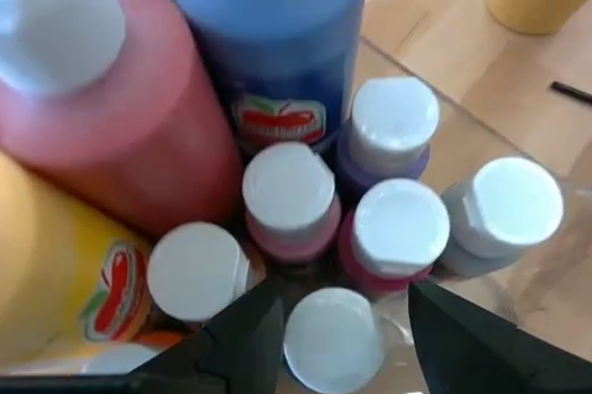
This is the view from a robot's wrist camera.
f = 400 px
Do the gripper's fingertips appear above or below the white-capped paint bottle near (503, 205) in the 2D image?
below

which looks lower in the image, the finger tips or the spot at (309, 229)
the finger tips

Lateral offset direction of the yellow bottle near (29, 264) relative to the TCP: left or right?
left

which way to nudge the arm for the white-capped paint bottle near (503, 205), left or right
right

